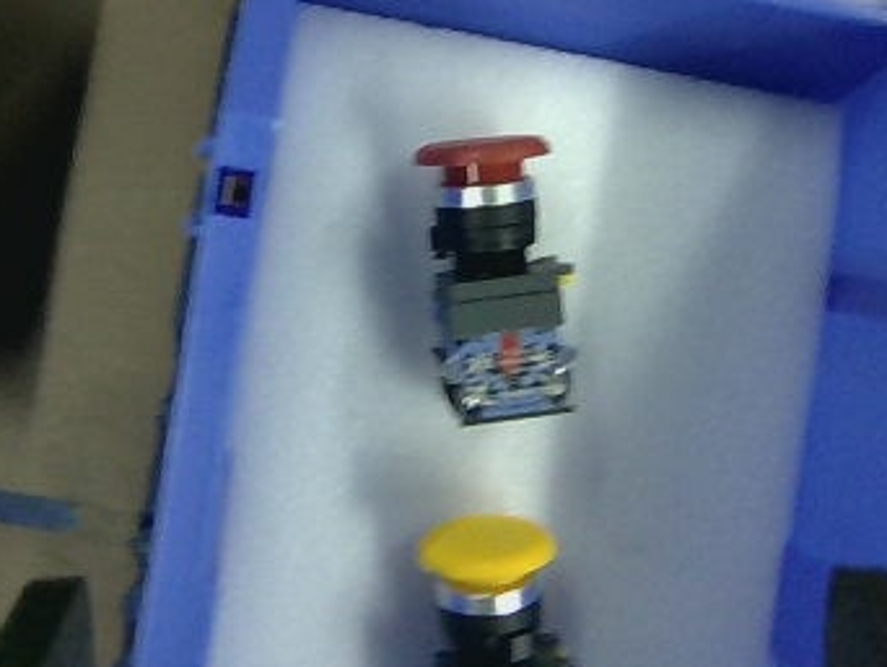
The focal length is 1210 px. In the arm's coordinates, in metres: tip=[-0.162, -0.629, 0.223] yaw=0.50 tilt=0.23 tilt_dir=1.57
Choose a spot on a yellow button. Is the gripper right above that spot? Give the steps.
Yellow button: at (475, 554)
Going straight down, the gripper lands at: (336, 421)
Error right in the picture: about 0.036 m
Error up in the picture: about -0.034 m
Picture right, in the arm's axes = (cos(yaw), sin(yaw)) = (cos(0.50), sin(0.50)) = (0.878, 0.479)
Picture up, in the arm's axes = (-sin(yaw), cos(yaw)) = (-0.479, 0.878)
Move = error right * picture right + error up * picture up = 0.036 * (0.878, 0.479) + (-0.034) * (-0.479, 0.878) = (0.048, -0.013) m
Goal = tip + move = (-0.162, -0.629) + (0.048, -0.013) = (-0.114, -0.642) m
Distance to move = sqrt(0.048^2 + (-0.013)^2) = 0.050 m
Lined up (within 0.02 m)? 0.050 >= 0.02, so no
